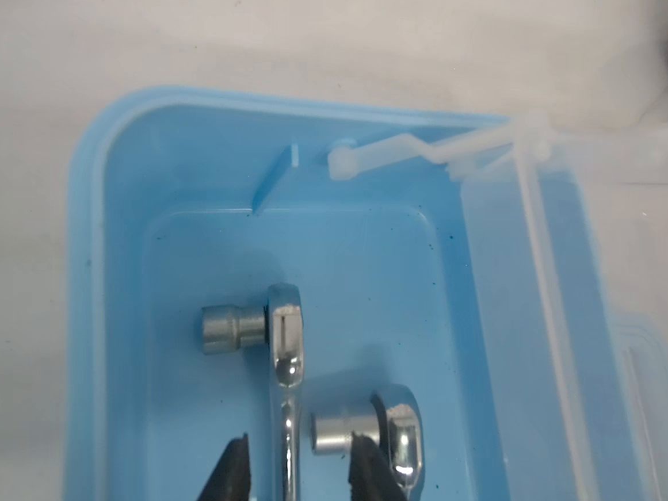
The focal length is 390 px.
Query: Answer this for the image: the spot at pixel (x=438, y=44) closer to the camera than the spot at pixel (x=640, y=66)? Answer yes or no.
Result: yes
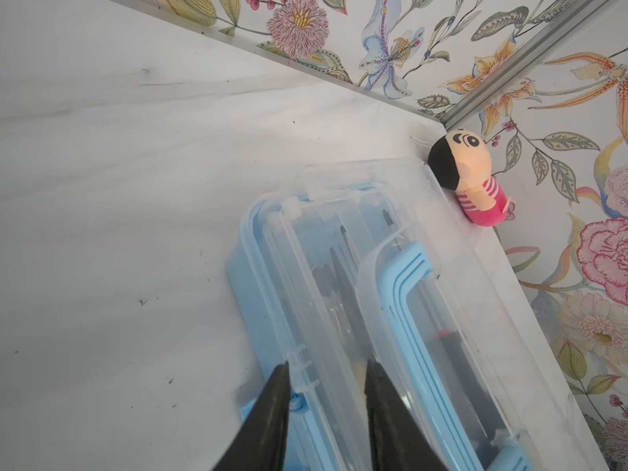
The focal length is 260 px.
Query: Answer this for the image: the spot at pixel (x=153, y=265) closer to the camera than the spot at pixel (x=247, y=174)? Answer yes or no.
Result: yes
